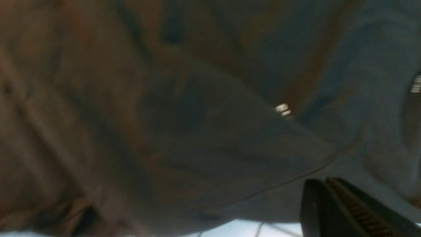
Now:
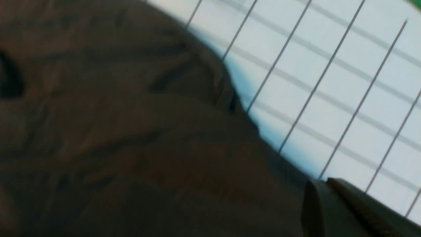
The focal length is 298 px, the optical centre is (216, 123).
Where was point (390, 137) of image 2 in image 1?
out of view
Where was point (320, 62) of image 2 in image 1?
out of view
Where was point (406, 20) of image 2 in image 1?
out of view
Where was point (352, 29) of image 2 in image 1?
out of view
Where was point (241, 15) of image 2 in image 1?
out of view
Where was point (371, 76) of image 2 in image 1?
out of view
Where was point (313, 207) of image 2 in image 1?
on the gripper
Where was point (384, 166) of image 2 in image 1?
out of view
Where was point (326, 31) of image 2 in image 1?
out of view
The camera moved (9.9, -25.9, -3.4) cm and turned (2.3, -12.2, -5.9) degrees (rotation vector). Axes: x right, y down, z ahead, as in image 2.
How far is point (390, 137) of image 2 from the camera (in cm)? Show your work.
Same point in image 1: out of view, so can't triangulate
Depth by eye ≈ 28.9 cm
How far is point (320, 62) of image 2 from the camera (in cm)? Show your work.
Same point in image 1: out of view, so can't triangulate
Depth by eye ≈ 28.8 cm
